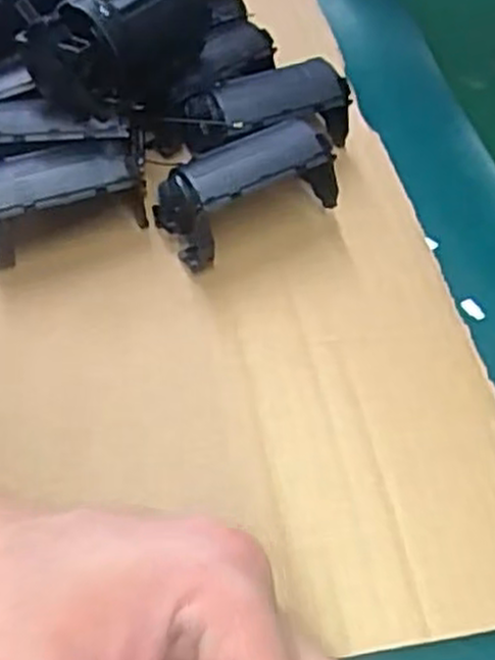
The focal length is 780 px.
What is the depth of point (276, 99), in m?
0.352
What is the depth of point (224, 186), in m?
0.317
